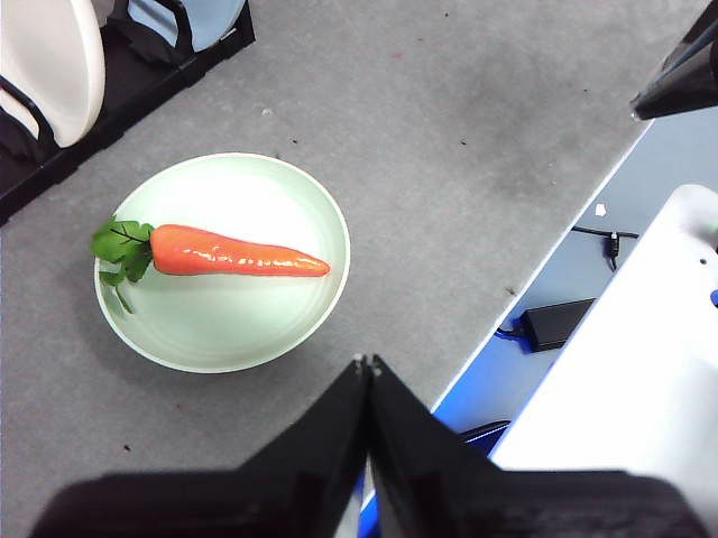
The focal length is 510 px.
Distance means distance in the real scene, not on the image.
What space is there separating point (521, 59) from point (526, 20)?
67 mm

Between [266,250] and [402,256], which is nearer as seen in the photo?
[266,250]

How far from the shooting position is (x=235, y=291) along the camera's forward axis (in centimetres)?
42.3

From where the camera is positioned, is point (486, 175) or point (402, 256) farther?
point (486, 175)

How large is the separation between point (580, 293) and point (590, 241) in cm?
16.7

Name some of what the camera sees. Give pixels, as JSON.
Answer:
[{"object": "black power adapter", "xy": [559, 323]}]

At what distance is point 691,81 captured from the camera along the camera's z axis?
222mm

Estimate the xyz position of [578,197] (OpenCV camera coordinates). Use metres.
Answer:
(0.201, -0.069, 0.487)

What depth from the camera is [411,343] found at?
0.41m

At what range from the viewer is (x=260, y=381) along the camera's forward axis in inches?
15.47

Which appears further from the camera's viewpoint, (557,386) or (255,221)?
(255,221)

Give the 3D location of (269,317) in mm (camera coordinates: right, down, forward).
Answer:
(-79, 39, 415)

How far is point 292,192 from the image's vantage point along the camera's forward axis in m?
0.46

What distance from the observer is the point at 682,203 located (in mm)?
491

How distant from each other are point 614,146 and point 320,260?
32.5 cm

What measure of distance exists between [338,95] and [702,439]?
1.457ft

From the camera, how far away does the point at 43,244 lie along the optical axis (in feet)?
1.44

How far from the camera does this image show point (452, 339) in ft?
1.36
